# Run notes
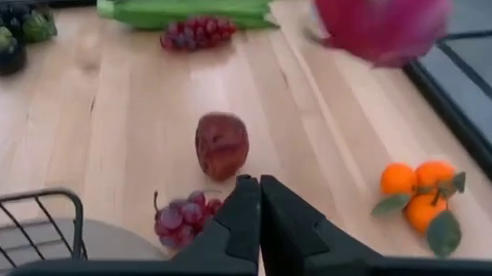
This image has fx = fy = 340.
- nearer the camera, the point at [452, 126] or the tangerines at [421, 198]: the tangerines at [421, 198]
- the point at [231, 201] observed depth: 85 mm
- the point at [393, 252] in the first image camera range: 353 mm
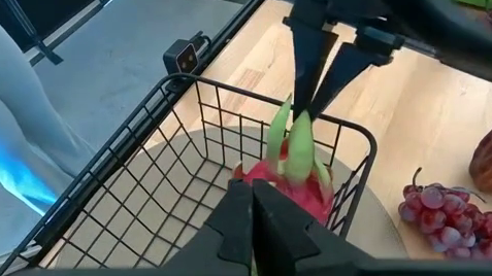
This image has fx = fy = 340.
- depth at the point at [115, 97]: 1755 mm
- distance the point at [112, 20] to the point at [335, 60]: 2355 mm
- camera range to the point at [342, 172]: 403 mm
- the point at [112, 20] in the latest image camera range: 2227 mm
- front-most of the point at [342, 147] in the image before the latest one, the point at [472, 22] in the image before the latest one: the point at [342, 147] in the image before the latest one
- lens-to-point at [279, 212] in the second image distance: 79 mm
